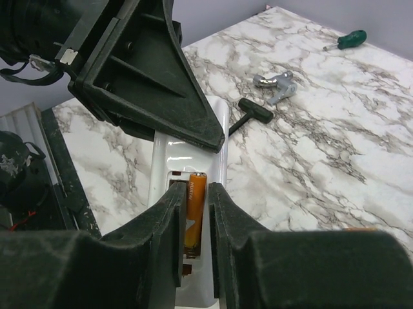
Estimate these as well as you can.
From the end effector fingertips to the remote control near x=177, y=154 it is 0.026 m.
